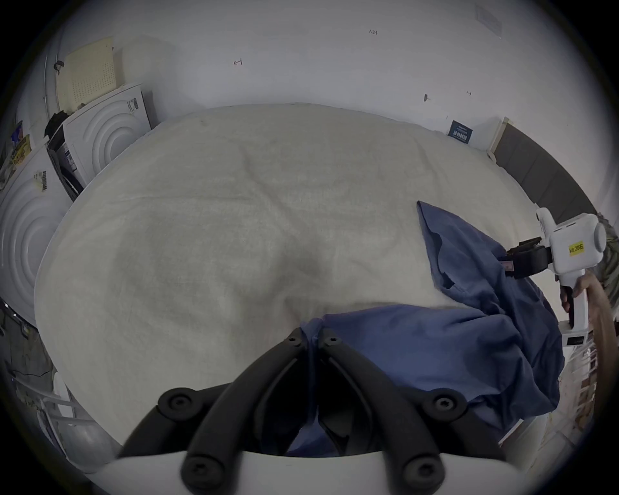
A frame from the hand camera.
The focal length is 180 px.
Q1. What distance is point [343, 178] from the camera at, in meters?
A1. I'd say 0.28 m.

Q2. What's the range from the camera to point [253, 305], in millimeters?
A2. It's roughly 159 mm from the lens.

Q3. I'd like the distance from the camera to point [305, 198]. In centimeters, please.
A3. Roughly 24 cm.

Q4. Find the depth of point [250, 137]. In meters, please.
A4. Point [250, 137] sits about 0.37 m away.

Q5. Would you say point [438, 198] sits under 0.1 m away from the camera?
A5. No.

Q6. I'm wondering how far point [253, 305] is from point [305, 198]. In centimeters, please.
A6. Around 15 cm, point to point.

